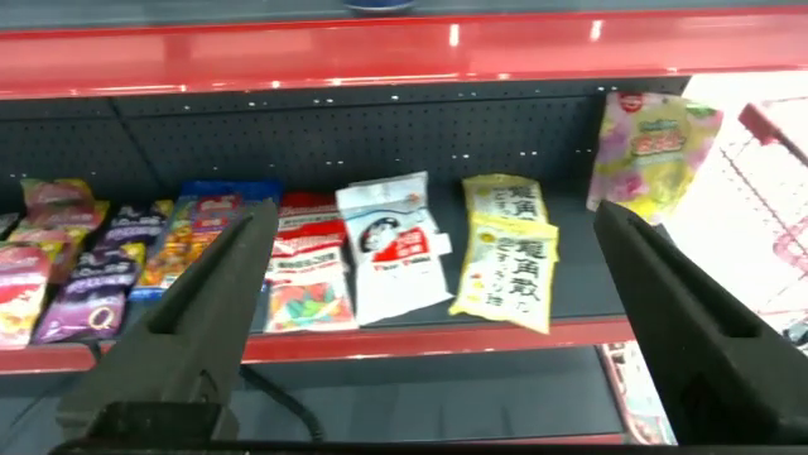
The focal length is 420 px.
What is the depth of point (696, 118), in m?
0.608
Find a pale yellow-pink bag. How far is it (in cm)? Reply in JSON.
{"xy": [654, 151], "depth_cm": 63.1}
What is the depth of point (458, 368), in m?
0.936
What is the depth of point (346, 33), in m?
0.265
